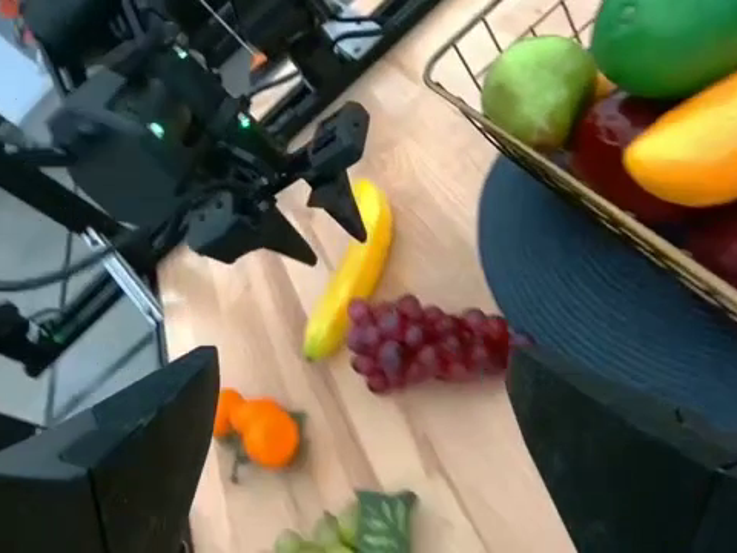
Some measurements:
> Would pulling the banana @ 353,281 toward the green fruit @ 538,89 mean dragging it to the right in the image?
yes
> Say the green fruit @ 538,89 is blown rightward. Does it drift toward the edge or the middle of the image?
the edge
